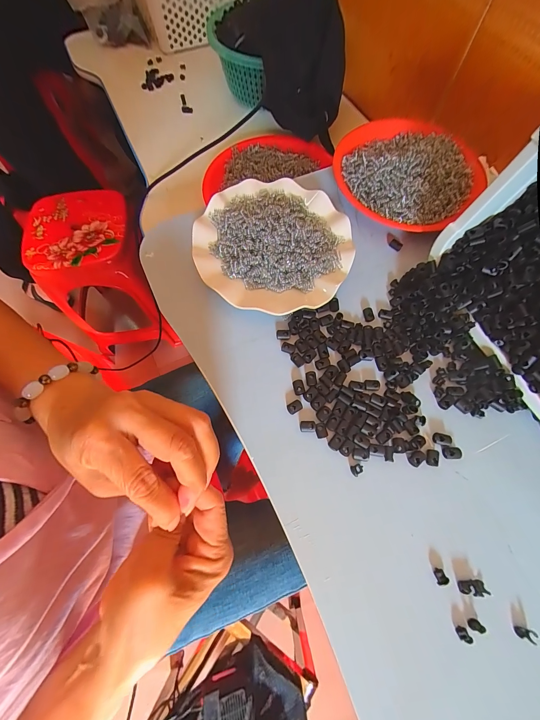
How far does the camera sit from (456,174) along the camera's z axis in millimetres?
346

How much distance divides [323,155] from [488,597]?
23.74 inches

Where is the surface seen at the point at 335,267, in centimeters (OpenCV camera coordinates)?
(7.5, -10.6, 31.9)

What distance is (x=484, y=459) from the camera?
27.3 cm

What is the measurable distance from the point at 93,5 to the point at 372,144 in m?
0.63

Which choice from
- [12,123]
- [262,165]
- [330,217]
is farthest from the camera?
[12,123]

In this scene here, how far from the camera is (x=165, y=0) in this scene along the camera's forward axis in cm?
46.2

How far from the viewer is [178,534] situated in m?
0.20

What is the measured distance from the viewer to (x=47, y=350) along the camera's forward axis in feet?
0.88

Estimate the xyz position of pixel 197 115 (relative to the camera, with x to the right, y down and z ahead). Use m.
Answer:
(-0.143, -0.480, 0.548)

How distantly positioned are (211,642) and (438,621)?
0.51 metres

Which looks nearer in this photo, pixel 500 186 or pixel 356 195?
pixel 500 186

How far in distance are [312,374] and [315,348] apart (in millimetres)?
30

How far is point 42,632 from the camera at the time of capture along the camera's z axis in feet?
0.61

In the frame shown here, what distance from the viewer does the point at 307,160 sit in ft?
1.51

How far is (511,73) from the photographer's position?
1.230ft

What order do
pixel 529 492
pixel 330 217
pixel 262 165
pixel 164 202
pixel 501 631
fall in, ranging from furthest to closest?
pixel 164 202 → pixel 262 165 → pixel 330 217 → pixel 529 492 → pixel 501 631

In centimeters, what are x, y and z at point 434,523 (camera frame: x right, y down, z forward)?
(14.8, 14.7, 25.1)

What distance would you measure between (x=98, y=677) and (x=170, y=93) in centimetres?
79.4

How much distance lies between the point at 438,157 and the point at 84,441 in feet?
1.54

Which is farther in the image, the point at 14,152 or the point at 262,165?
the point at 14,152

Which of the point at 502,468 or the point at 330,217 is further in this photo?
the point at 330,217

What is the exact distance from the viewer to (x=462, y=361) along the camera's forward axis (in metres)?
0.30
